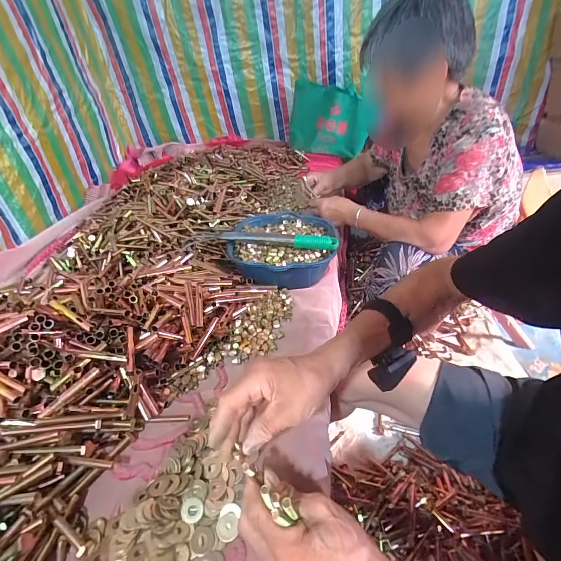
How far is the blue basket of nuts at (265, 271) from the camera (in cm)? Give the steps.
Opposite edges: (226, 250), (337, 250)
True span across the view ≈ 24.6 cm
Apparent span = 337 - 226 = 111 px
Focal length ≈ 340 px
Depth = focal length × true span / apparent span = 340 × 24.6 / 111 = 75.4 cm
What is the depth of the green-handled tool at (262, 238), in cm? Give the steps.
Opposite edges: (192, 235), (339, 244)
True span across the view ≈ 30.8 cm
Apparent span = √((339 - 192)² + (244 - 235)²) = 147 px
Depth = focal length × true span / apparent span = 340 × 30.8 / 147 = 71.2 cm
